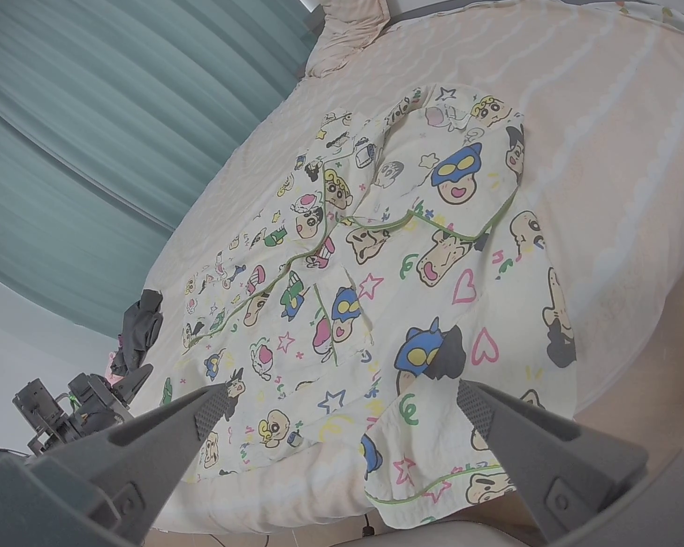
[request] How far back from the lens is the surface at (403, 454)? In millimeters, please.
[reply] 133
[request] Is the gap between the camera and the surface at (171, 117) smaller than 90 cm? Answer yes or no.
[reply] no
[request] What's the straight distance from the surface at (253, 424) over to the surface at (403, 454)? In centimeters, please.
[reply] 15.6
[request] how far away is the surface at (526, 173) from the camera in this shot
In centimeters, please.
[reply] 15.9
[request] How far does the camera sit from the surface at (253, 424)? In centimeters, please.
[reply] 21.3
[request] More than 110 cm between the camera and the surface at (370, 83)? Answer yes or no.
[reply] no
